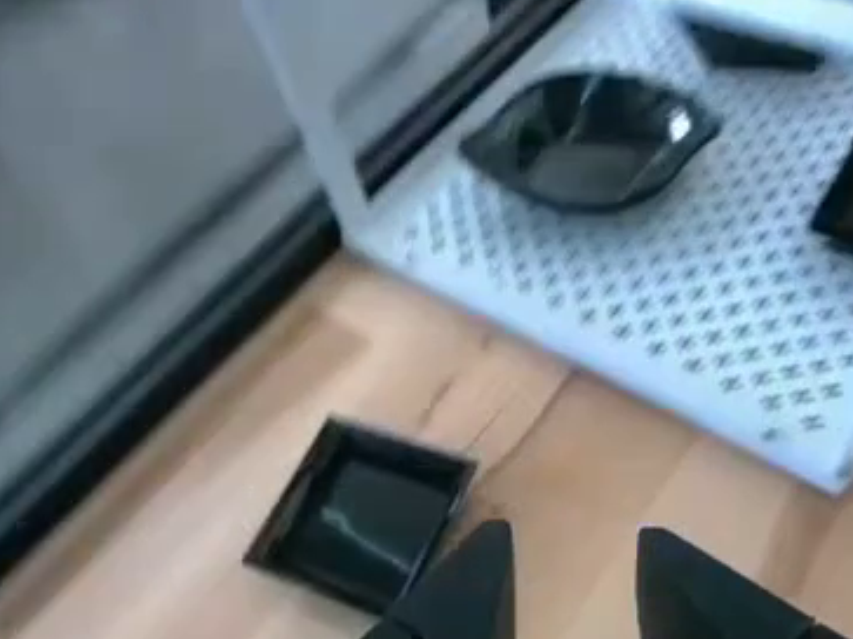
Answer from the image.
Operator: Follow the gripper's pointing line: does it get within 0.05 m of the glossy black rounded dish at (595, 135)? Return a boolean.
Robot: False
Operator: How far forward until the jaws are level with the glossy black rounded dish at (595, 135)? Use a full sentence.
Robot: Looking down the gripper's axis, the fingertips are behind the glossy black rounded dish at (595, 135) by 254 mm.
